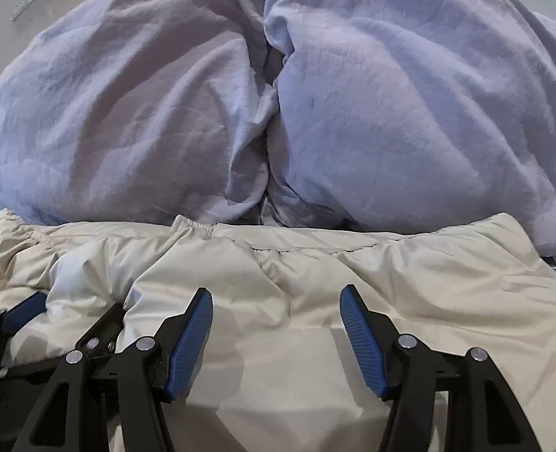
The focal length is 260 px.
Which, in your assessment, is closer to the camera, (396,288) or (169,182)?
(396,288)

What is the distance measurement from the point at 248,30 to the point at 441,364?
0.291 meters

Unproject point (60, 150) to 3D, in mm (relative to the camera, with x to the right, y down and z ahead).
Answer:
(-229, -80, 194)

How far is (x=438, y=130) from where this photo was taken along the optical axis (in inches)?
6.06

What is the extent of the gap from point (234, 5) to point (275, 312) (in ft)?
0.886

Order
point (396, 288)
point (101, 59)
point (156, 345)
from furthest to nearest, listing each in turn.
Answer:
1. point (101, 59)
2. point (396, 288)
3. point (156, 345)

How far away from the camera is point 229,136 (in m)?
0.224

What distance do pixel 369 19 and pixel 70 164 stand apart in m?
0.305

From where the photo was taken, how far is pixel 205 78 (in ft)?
0.670

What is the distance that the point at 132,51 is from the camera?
171 mm

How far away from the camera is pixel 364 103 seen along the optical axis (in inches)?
6.40

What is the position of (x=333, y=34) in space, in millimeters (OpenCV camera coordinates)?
(42, -144, 156)

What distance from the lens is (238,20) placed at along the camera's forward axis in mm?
199

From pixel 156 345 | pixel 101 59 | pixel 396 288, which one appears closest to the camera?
pixel 156 345

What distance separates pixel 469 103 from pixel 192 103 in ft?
0.745

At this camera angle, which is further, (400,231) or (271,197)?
(271,197)

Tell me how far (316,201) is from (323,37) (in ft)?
0.465

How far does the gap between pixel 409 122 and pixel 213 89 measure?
0.548 feet

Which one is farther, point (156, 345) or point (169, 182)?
point (169, 182)

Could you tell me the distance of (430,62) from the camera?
13.7 centimetres

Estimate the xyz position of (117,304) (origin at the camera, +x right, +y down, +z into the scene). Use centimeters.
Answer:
(-10.0, 4.9, 13.6)

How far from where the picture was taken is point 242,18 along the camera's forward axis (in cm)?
19.8

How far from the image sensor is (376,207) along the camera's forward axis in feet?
0.670
